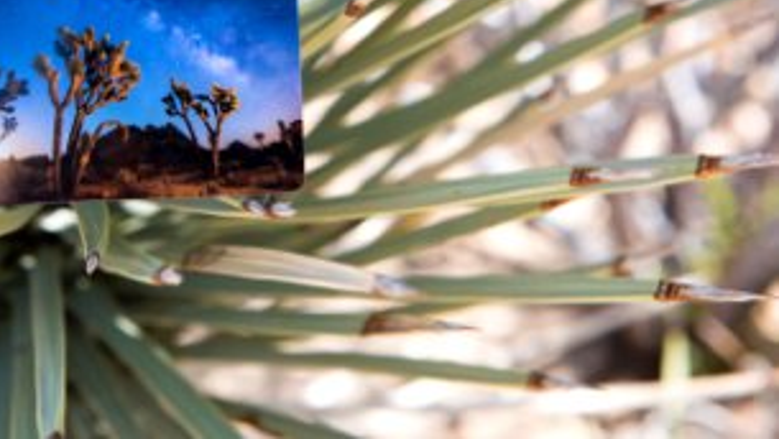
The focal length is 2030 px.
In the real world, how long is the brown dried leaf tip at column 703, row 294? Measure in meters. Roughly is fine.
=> 0.02 meters
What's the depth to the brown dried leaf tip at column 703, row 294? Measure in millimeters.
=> 394 millimeters
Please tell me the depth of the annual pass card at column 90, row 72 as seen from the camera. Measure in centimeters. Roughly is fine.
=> 43 centimeters
